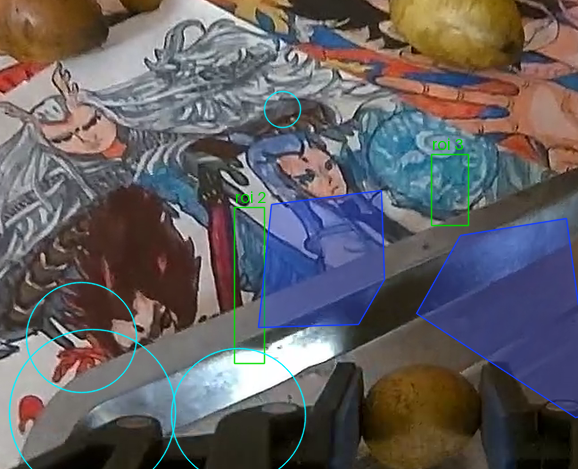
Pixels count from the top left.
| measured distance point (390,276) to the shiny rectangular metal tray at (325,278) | 2.0 centimetres |
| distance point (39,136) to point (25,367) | 12.0 centimetres |
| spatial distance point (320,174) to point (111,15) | 17.6 centimetres |
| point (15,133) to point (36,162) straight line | 2.6 centimetres |
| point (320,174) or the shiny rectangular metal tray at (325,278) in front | the shiny rectangular metal tray at (325,278) |
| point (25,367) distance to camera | 18.7 centimetres |
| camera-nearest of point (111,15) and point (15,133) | point (15,133) |
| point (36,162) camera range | 25.8 centimetres |
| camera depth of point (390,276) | 20.3 centimetres |
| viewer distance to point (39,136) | 27.1 centimetres |
